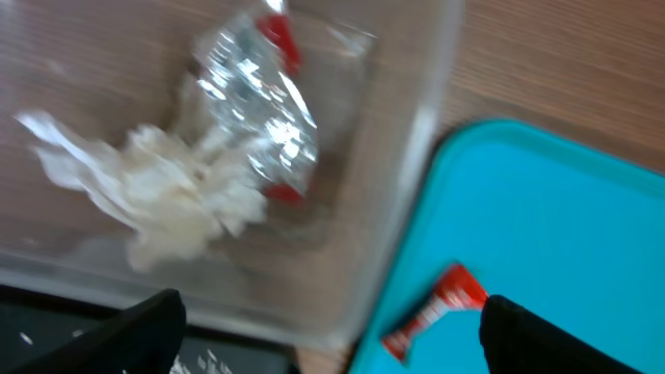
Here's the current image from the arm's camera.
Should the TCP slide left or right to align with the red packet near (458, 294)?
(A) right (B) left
A
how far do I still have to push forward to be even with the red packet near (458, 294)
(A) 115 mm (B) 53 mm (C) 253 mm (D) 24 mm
A
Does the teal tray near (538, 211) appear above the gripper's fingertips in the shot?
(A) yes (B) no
A
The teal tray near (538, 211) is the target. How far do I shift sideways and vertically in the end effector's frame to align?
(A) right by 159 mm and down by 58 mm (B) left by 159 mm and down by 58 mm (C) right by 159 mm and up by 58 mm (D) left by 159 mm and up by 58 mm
A
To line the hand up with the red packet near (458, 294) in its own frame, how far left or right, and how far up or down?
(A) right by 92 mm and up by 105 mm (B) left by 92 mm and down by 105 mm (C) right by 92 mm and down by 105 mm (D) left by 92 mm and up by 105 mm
C
